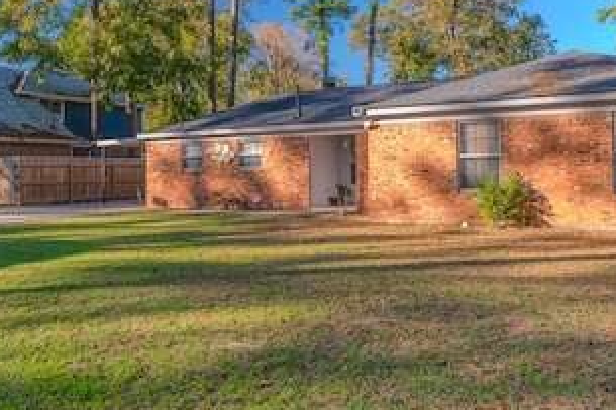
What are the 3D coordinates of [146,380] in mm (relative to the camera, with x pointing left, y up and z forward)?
(1039, -1106, 4066)

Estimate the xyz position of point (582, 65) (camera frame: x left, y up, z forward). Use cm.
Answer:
(-563, 290, 1286)

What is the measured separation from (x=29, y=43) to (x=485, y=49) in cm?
2048

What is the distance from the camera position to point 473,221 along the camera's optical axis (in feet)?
41.7

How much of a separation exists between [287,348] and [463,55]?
90.2 ft

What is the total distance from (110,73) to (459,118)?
15.8m

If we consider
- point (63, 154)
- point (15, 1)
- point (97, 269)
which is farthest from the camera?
point (63, 154)

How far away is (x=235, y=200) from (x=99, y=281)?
34.4ft

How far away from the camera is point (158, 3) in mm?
26208

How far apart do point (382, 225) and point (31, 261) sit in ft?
23.1

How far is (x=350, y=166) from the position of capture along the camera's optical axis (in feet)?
60.3

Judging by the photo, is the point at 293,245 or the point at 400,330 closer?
the point at 400,330

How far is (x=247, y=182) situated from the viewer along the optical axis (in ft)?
58.1

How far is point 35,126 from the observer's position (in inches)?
1121

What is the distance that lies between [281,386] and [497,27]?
2871 centimetres

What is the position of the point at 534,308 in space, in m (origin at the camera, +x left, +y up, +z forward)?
(-2.08, -0.93, 5.98)

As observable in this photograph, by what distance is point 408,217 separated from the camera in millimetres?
13521

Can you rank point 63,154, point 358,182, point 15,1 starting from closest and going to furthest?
point 358,182, point 15,1, point 63,154

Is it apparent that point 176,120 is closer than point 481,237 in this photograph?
No

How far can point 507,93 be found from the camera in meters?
12.1

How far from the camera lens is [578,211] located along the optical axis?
1164cm

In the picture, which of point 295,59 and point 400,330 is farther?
point 295,59

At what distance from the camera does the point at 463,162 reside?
12.8 metres
